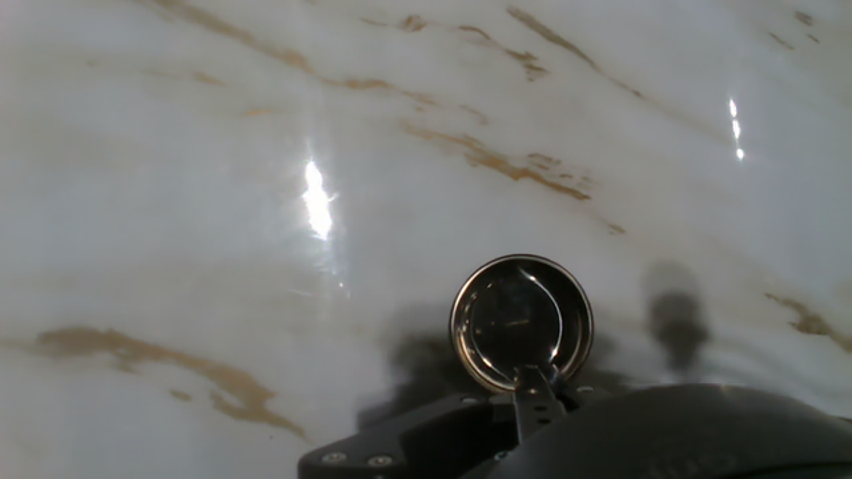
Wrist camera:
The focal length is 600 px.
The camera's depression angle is 83°.
